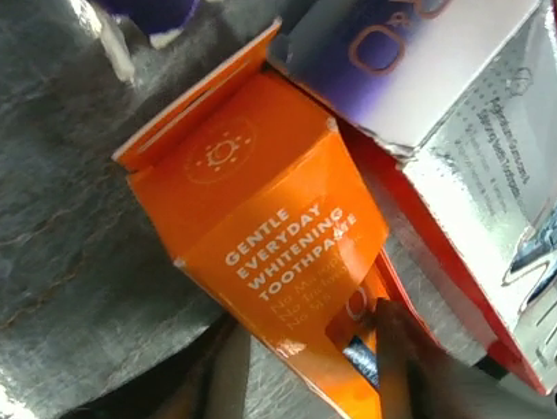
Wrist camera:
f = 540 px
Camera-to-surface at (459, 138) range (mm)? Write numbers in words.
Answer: one hundred seven millimetres
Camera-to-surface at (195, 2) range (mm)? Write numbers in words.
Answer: sixty-six millimetres
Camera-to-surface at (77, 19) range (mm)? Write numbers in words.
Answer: ninety-seven millimetres
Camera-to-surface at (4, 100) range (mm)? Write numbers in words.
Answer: ninety-six millimetres
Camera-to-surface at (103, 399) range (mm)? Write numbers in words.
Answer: eighty-four millimetres
